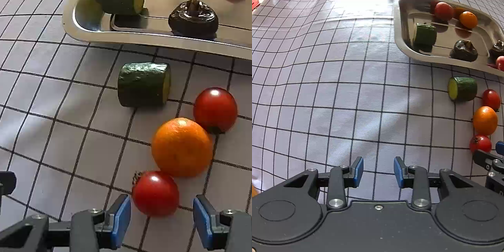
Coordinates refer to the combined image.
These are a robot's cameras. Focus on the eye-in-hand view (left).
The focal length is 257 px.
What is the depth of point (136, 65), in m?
0.19
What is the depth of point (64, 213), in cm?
19.7
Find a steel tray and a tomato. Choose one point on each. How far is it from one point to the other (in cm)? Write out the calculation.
Steel tray: pixel (74, 21), depth ≈ 21.4 cm
Tomato: pixel (214, 109), depth ≈ 18.2 cm
Difference in the image plane ≈ 15.0 cm
Depth difference = 21.4 - 18.2 = 3.2 cm
Distance = √(difference in the image plane² + depth difference²) = √(15.0² + 3.2²) = 15.3 cm
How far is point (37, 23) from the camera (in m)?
0.26
